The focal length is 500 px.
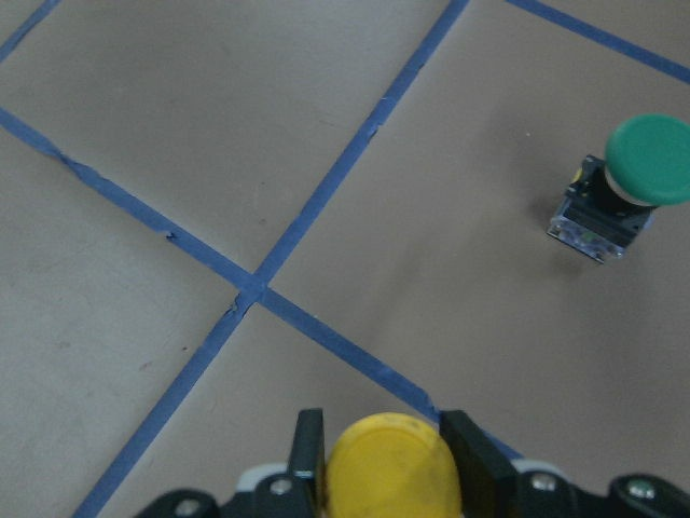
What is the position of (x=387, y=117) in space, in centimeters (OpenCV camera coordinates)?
(2.4, -8.3, 29.3)

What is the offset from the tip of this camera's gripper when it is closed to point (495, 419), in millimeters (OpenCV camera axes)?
(58, 18, 77)

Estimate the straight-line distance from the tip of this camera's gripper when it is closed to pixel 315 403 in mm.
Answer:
92

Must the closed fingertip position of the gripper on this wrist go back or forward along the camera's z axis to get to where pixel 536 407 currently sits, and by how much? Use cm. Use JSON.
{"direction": "forward", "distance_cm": 7.7}

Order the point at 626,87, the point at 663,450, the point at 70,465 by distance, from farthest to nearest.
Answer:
the point at 626,87
the point at 70,465
the point at 663,450

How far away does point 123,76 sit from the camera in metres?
0.318

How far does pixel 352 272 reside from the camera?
26.6 cm

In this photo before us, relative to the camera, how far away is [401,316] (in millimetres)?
256

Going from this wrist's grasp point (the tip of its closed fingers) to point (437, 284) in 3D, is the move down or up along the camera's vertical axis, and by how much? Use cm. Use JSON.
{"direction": "up", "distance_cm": 4.5}

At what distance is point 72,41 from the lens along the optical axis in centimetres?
33.0

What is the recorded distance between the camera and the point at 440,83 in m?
0.297

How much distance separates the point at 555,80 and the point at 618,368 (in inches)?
6.48

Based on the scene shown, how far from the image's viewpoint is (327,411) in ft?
0.803

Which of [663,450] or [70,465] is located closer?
[663,450]

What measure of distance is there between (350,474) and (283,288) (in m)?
0.139

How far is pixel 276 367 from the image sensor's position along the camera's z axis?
9.99 inches

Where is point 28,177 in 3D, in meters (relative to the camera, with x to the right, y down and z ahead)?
(-0.192, -0.049, 0.301)

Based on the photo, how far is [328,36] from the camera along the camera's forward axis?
1.031 feet

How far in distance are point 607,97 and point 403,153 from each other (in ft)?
0.395

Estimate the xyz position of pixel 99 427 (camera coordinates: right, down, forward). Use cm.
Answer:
(-12.5, 8.5, 25.2)

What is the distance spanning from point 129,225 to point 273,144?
94mm

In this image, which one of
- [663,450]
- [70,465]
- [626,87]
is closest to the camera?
[663,450]

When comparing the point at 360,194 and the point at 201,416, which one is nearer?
the point at 201,416

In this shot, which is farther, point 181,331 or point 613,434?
point 181,331

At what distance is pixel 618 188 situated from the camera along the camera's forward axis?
7.82 inches

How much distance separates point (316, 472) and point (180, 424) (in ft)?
0.489

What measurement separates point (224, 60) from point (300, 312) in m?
0.170
